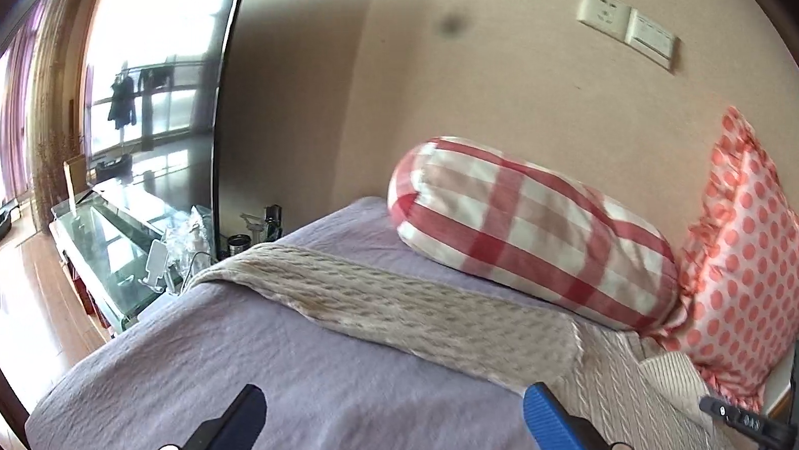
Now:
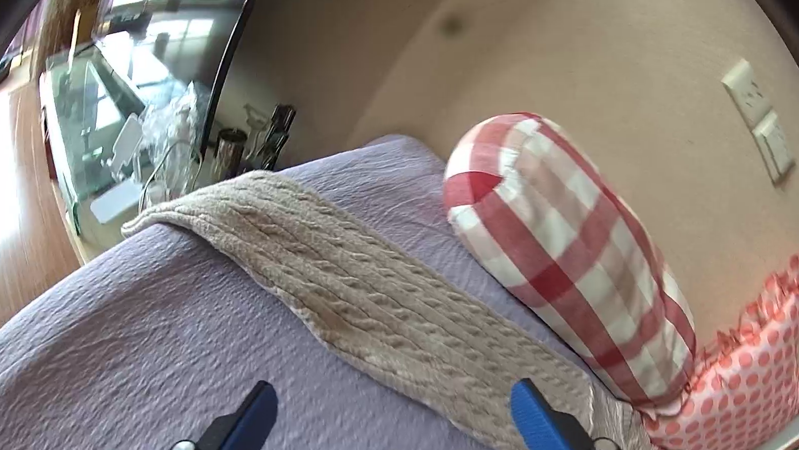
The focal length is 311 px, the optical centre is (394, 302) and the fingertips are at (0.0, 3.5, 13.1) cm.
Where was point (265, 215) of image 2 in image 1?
[265, 262]
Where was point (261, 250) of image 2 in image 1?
[265, 279]
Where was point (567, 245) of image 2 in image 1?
[485, 216]
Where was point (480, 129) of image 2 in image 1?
[400, 166]
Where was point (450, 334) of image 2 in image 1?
[406, 302]
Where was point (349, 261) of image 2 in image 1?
[323, 276]
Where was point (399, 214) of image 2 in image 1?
[362, 246]
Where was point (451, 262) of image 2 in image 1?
[409, 265]
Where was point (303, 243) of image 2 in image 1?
[291, 272]
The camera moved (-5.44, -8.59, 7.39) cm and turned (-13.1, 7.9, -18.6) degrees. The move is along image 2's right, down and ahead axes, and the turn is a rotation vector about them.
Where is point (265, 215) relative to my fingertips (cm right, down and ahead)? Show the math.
Same point in image 1: (265, 262)
Lens distortion: small
Corrected for the turn = (265, 262) rotated by (13.1, -7.9, 18.6) degrees = (235, 128)
Parallax in y = 128 - 215 = -87 px
Pixels from centre = 128 - 302 = -174 px
Depth = (focal length * move down - pixels from centre * move ahead) / parallax = (311 * (-8.59) - (-174) * 7.39) / (-87) = (-2671.49 - (-1285.86)) / (-87) = -1385.63 / (-87) = 15.9 cm
Right of the camera ~ -7.2 cm
Down from the camera ~ -4.9 cm
From the fingertips = (right, down, depth) - fingertips = (-7.2, -4.9, 15.9) - (0.0, 3.5, 13.1) = (-7.2, -8.4, 2.8) cm
Would the fingertips close on that exact spot? no
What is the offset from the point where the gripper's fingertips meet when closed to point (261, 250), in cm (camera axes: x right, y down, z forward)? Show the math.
Same point in image 1: (265, 279)
Lens distortion: small
Corrected for the turn = (265, 279) rotated by (13.1, -7.9, 18.6) degrees = (231, 148)
Parallax in y = 148 - 250 = -102 px
Pixels from centre = 148 - 302 = -154 px
Depth = (focal length * move down - pixels from centre * move ahead) / parallax = (311 * (-8.59) - (-154) * 7.39) / (-102) = (-2671.49 - (-1138.06)) / (-102) = -1533.43 / (-102) = 15.0 cm
Right of the camera ~ -7.0 cm
Down from the camera ~ -2.7 cm
From the fingertips = (right, down, depth) - fingertips = (-7.0, -2.7, 15.0) - (0.0, 3.5, 13.1) = (-7.0, -6.2, 1.9) cm
Would the fingertips close on that exact spot? no
